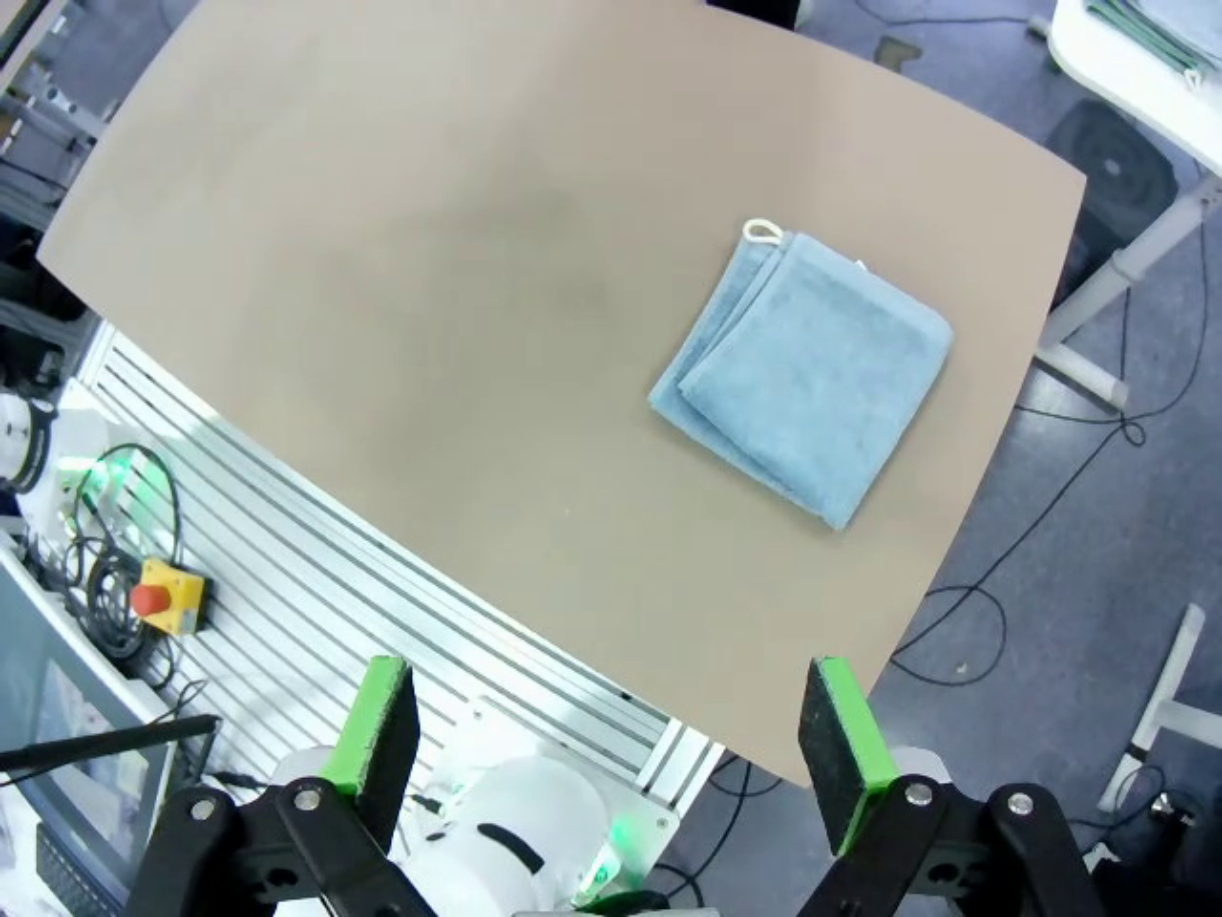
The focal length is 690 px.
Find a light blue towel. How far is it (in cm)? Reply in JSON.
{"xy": [804, 371], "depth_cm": 50.2}
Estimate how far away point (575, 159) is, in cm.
58.1
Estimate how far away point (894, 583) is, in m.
0.489
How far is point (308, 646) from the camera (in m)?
0.714
